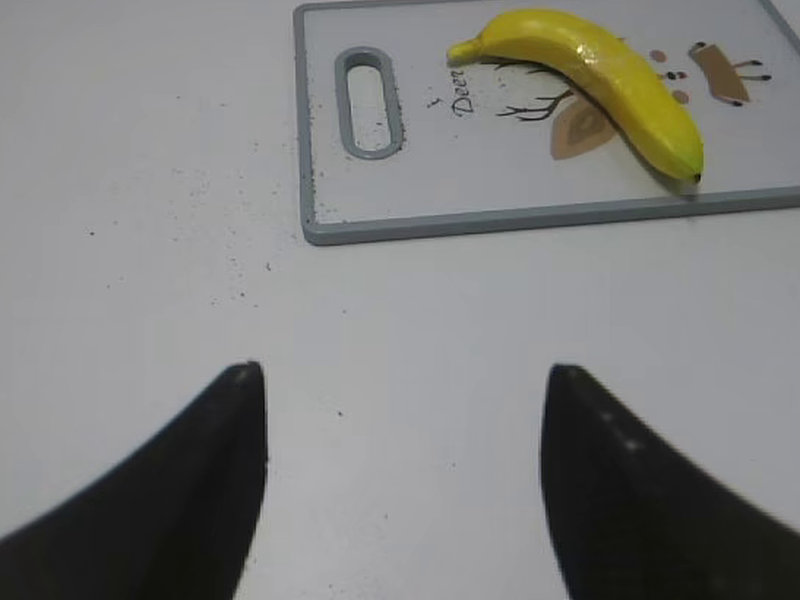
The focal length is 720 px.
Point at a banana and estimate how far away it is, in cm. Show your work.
Position in the image: (600, 65)
Opposite edges: (487, 26), (699, 134)
Size in the image = √((699 − 487)² + (134 − 26)²) = 238 px
True size ≈ 16.1 cm
Distance from the camera = focal length × true size ÷ size in the image = 720 × 16.1 ÷ 238 = 48.7 cm
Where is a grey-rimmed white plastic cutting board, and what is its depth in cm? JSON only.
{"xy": [477, 164], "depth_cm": 45.6}
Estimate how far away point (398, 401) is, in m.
0.361
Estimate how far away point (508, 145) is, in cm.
46.5
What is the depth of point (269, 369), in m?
0.375
